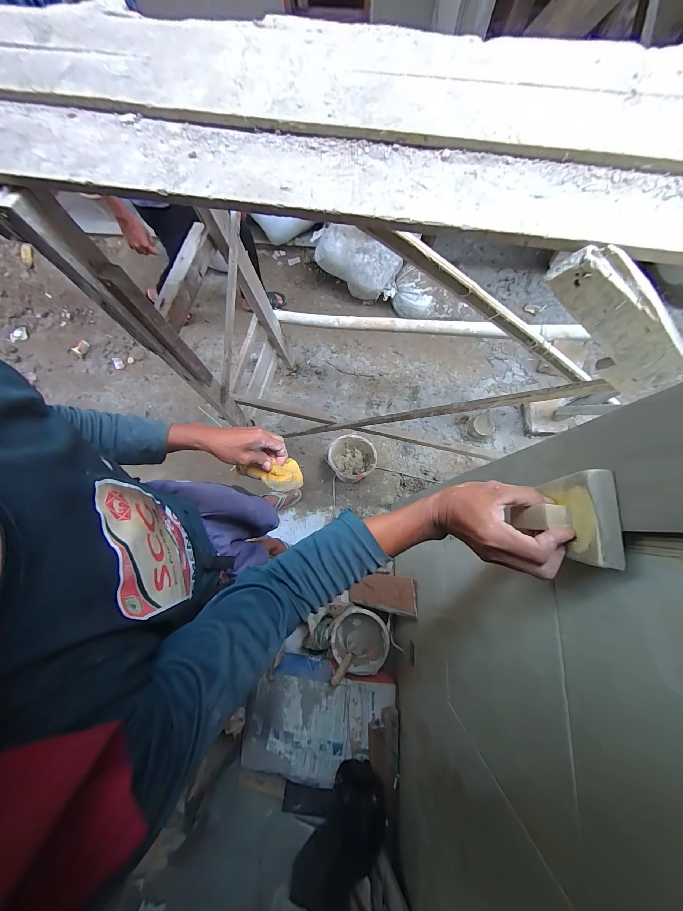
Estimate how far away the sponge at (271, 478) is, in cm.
54.6
